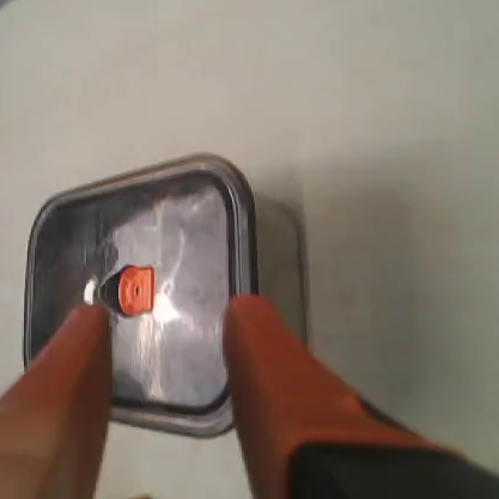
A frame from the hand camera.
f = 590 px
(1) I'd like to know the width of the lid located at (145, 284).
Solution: 3.1 centimeters
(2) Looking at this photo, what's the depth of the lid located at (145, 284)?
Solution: 36.3 centimeters
